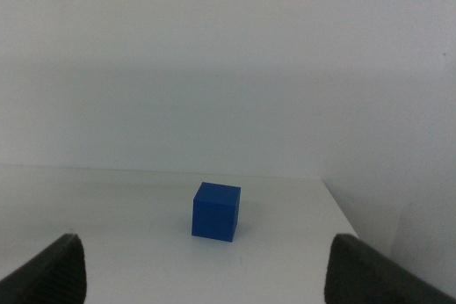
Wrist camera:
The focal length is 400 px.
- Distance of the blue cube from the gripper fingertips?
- I estimate 35.3cm.
